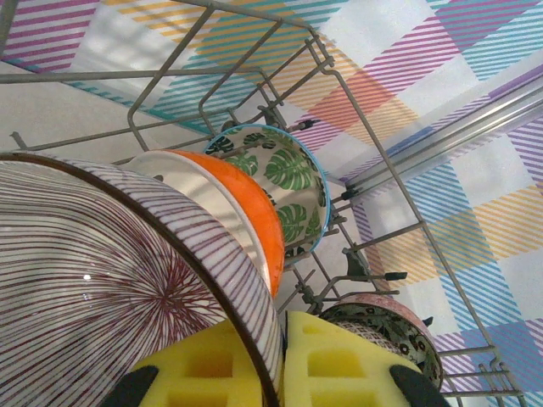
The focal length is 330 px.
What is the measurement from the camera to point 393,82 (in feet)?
1.397

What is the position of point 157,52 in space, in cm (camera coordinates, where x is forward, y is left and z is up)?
(31.5, 10.5, 14.5)

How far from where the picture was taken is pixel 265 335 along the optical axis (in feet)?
0.213

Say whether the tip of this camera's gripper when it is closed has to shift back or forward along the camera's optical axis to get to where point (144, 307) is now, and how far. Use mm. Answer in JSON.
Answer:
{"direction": "forward", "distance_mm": 32}

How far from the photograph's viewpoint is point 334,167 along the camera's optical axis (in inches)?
23.73

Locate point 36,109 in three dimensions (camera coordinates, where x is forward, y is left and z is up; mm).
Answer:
(270, 189, 78)

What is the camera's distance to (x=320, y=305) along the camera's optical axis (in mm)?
353

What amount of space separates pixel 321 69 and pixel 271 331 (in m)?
0.308

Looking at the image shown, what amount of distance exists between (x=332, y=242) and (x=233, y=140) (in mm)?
281

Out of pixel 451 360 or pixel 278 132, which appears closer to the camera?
pixel 278 132

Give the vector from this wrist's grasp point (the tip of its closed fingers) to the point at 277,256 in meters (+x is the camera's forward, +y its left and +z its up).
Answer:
(0.077, -0.004, 0.009)

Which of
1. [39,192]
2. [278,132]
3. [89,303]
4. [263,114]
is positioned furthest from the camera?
[263,114]

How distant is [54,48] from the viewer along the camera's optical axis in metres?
0.289

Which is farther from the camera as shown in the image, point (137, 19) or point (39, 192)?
point (137, 19)

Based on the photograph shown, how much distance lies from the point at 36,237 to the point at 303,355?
0.306 feet

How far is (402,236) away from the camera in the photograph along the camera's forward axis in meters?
0.603

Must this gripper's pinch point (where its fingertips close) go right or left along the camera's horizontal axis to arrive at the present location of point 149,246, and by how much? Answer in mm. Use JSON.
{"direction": "left", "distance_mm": 44}

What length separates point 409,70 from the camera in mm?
410

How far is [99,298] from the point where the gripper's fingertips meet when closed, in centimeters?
6.9

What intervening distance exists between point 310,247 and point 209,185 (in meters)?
0.138

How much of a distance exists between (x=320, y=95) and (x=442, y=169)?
0.290m

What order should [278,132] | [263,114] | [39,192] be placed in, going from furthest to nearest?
[263,114] → [278,132] → [39,192]

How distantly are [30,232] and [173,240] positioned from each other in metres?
0.074

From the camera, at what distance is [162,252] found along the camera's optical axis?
0.120 metres

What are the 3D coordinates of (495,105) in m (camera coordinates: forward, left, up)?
(0.500, -0.345, 0.150)

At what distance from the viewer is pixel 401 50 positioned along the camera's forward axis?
1.238 feet

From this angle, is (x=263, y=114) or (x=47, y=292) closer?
(x=47, y=292)
